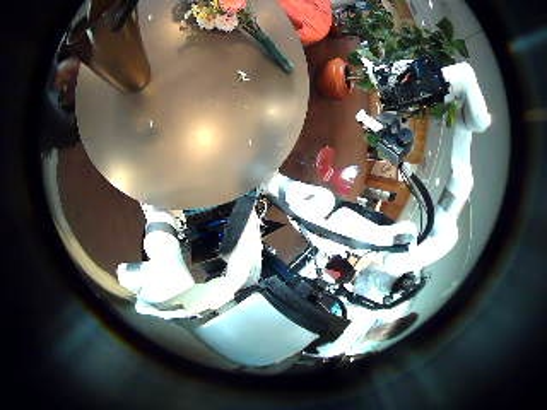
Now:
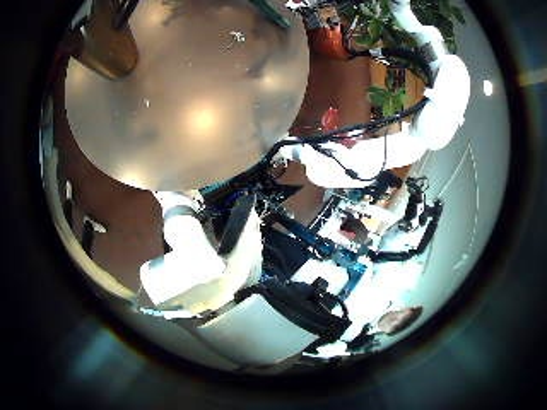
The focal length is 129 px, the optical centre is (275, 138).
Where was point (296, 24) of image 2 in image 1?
[300, 67]
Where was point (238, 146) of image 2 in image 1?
[229, 175]
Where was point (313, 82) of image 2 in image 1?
[313, 116]
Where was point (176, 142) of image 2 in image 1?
[173, 161]
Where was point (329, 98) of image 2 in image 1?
[326, 137]
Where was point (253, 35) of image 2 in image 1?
[259, 75]
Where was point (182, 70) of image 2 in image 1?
[190, 97]
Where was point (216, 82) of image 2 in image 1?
[219, 114]
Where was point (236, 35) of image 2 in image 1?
[242, 74]
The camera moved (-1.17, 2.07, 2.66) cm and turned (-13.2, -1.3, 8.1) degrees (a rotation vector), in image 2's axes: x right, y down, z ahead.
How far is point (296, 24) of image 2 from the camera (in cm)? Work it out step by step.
Match in image 1: (300, 67)
Lens distortion: too large to triangulate
Depth ≈ 45.0 cm
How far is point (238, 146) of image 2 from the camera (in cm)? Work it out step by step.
Match in image 1: (229, 175)
Lens distortion: small
With the camera's turn undone = (229, 175) rotated by (13.2, 1.3, -8.1) degrees = (237, 150)
Parallax in y = 150 - 146 = 4 px, too small to triangulate
Depth ≈ 38.6 cm
